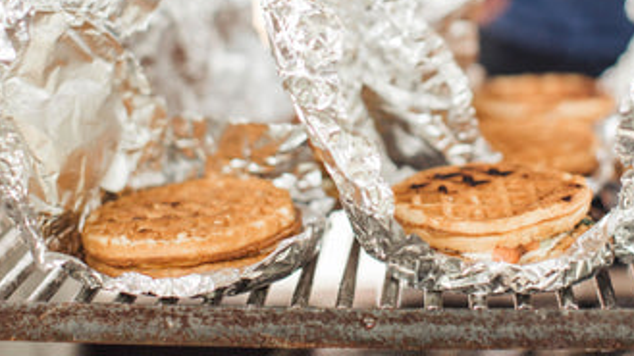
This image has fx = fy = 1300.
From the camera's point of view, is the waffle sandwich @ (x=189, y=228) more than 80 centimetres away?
Nope.
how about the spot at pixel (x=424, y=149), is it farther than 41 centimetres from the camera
Yep.
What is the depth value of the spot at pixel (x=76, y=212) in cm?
~63.0 centimetres.
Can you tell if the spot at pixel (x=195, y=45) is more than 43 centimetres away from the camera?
Yep.
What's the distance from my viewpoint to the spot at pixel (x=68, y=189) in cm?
~62.5 centimetres.
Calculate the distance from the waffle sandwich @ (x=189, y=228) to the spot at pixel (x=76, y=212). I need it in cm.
~6.3 centimetres.
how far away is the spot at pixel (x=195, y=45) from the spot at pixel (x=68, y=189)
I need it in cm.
~17.6 centimetres.
